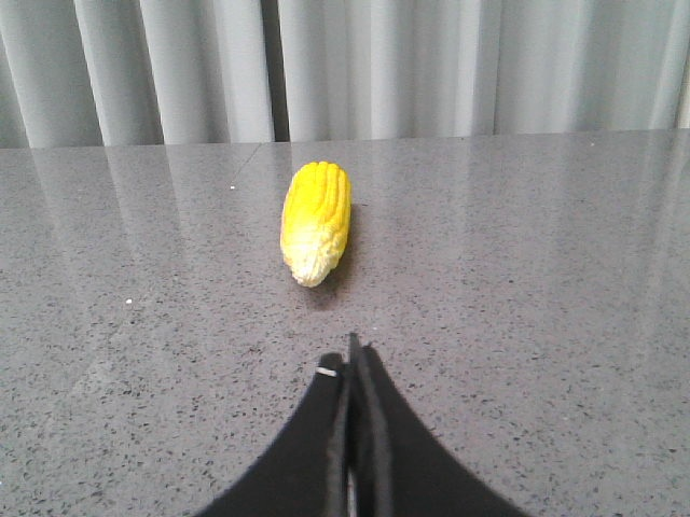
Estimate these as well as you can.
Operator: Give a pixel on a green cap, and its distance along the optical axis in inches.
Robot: I'd need a view that shows the green cap, and this one doesn't.
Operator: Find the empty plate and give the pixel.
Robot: This photo doesn't show any empty plate.
Operator: What's the distance to the corn from the camera position?
Robot: The camera is 13.3 inches from the corn.
Operator: Camera-to-surface at (71,255) range?
Robot: About 16.0 inches from the camera.
